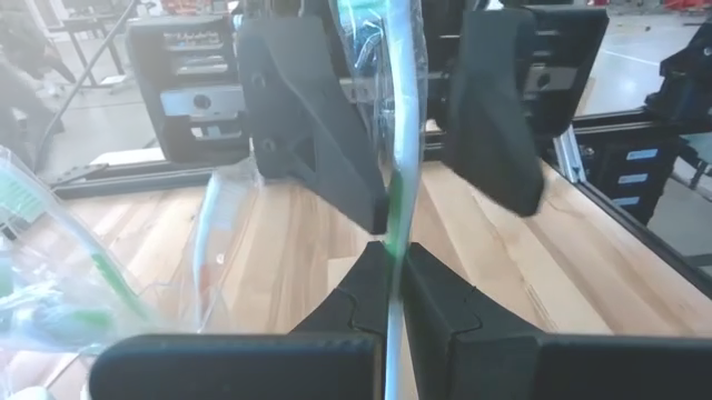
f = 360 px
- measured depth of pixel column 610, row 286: 32 centimeters
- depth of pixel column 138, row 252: 43 centimeters
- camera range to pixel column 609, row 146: 55 centimeters
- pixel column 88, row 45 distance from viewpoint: 434 centimeters
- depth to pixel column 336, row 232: 43 centimeters
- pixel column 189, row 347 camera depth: 3 centimeters
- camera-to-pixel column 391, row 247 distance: 10 centimeters
